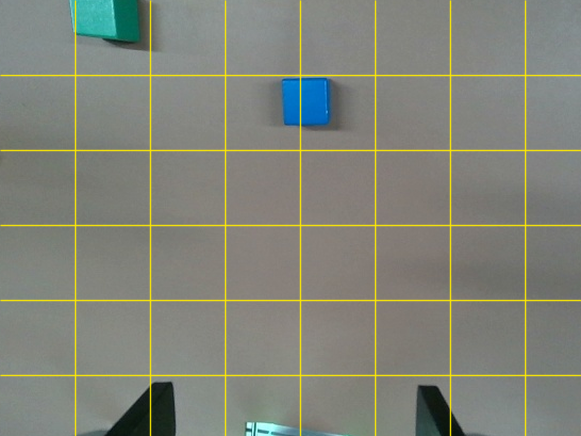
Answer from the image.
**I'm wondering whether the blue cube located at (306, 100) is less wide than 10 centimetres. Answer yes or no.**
yes

